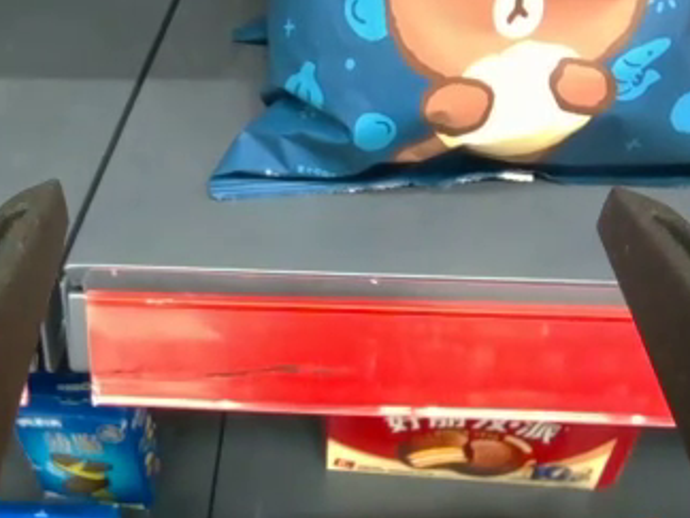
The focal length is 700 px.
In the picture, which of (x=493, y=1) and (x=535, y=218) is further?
(x=535, y=218)

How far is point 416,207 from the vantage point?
26.0 cm

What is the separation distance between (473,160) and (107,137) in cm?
15.3

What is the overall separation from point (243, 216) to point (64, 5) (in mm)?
236

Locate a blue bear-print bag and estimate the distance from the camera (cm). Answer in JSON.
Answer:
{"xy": [505, 18], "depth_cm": 22.7}

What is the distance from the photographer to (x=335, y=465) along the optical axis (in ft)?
2.123

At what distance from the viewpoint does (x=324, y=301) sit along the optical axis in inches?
9.06

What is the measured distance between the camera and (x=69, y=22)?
0.377 metres

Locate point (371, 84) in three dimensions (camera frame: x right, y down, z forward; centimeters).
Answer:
(0.9, -5.9, 23.3)

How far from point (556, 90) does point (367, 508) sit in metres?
0.475

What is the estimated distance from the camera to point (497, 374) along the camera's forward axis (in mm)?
237

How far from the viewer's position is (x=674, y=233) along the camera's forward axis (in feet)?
0.369

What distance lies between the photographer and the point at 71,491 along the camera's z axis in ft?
1.945

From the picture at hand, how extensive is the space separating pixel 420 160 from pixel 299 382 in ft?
0.295

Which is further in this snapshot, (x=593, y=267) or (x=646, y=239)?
(x=593, y=267)

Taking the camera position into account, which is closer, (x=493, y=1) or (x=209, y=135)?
(x=493, y=1)

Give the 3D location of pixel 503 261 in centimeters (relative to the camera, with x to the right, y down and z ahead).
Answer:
(5.3, 0.0, 23.9)

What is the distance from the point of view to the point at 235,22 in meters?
0.382
